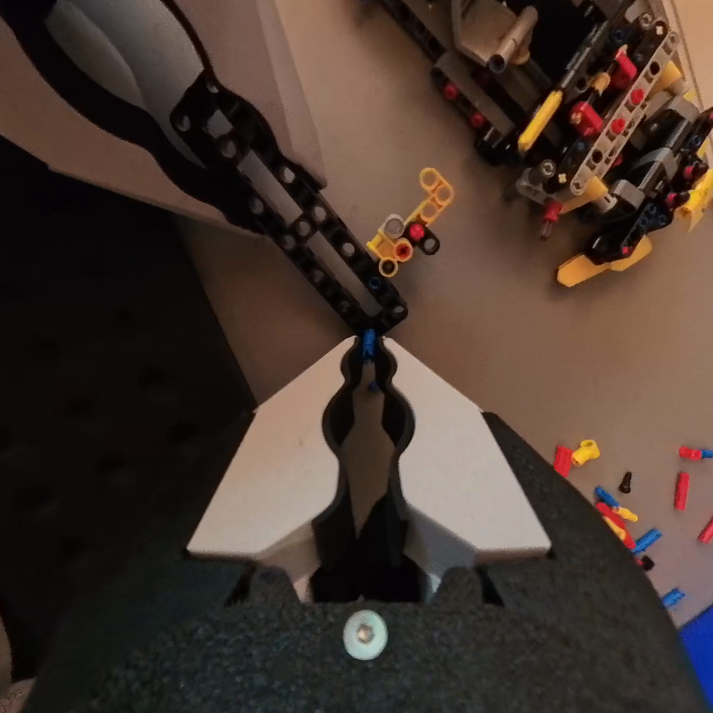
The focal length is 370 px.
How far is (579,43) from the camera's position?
0.492 ft

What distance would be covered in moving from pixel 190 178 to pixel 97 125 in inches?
1.07

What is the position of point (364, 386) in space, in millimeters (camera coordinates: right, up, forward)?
(4, -14, 168)

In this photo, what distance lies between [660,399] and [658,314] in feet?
0.164

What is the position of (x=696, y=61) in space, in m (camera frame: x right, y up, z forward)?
(0.178, 0.154, 0.196)

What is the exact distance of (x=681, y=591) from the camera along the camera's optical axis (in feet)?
0.719

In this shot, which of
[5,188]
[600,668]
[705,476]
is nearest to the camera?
[600,668]

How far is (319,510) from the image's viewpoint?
0.226 ft

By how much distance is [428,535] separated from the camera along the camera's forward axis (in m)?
0.065

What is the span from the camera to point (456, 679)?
0.042m

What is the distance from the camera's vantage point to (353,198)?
164mm

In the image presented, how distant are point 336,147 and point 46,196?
0.338 feet

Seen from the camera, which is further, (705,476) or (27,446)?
(705,476)

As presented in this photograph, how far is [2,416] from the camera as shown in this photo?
12.0 centimetres

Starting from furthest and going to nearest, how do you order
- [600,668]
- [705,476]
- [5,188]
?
[705,476]
[5,188]
[600,668]

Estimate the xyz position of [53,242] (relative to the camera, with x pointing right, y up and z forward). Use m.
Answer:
(-0.094, 0.035, 0.122)

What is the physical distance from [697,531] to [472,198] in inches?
10.05

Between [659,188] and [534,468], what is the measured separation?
16.9 centimetres

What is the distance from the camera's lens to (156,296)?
0.430ft

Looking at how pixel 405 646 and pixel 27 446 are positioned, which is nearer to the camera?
pixel 405 646

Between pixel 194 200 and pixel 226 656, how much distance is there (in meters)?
0.119

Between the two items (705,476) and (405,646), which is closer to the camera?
(405,646)

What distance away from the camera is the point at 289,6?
0.154 metres
